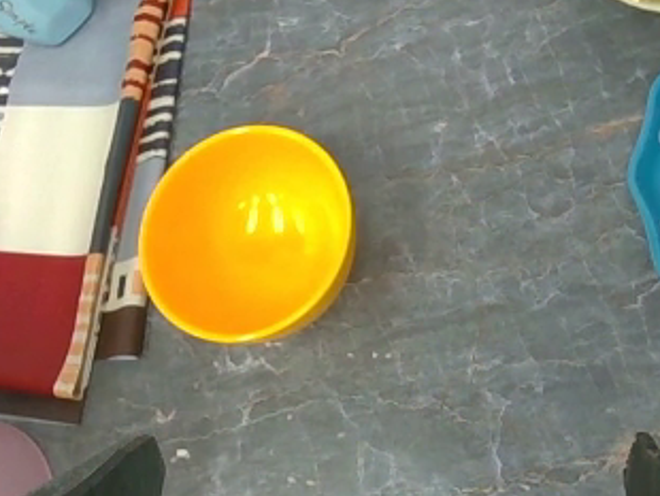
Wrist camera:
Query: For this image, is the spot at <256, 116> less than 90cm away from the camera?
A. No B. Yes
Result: B.
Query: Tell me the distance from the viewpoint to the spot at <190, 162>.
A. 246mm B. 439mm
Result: B.
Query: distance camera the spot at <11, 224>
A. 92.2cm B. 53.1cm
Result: B.
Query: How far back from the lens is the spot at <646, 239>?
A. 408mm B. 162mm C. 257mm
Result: A.
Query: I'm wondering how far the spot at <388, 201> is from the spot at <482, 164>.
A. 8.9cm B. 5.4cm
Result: B.
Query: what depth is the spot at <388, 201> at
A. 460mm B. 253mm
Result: A.
